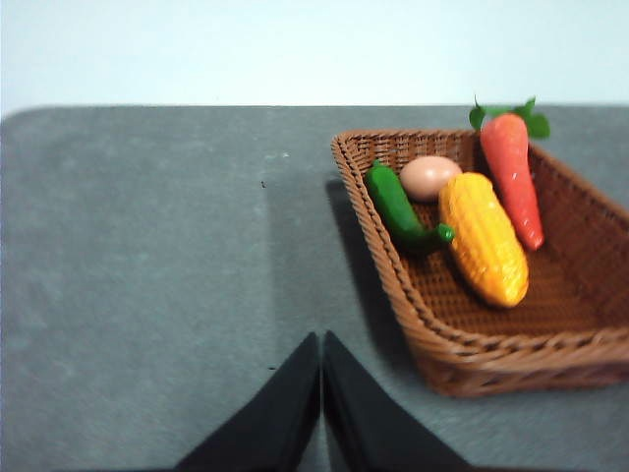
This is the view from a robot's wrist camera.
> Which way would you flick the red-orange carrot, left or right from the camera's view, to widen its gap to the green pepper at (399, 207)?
Right
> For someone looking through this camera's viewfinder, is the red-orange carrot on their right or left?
Right
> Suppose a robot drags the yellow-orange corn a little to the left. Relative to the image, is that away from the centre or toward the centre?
Toward the centre
